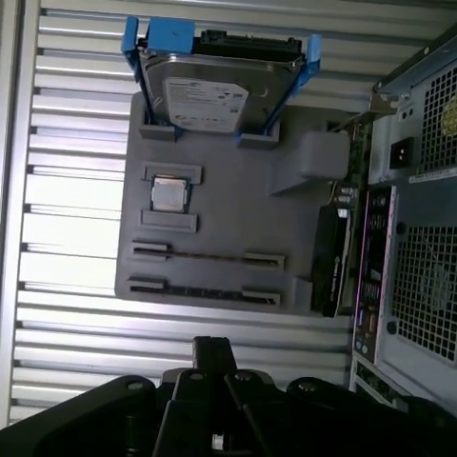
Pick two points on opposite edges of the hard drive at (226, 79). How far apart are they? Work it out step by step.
True span ~ 11.1 cm
Edges: (133, 69), (300, 88)
Span in pixels = sqrt((300 - 133)**2 + (88 - 69)**2) = 168 px
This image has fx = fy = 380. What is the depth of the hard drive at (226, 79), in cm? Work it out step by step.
Depth = focal length * true span / span in pixels = 380 * 11.1 / 168 = 25.1 cm
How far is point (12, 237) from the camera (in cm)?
37.9
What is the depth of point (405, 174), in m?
0.333
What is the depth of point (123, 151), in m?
0.377
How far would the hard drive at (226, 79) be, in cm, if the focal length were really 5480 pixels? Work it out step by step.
Depth = focal length * true span / span in pixels = 5480 * 11.1 / 168 = 362.1 cm
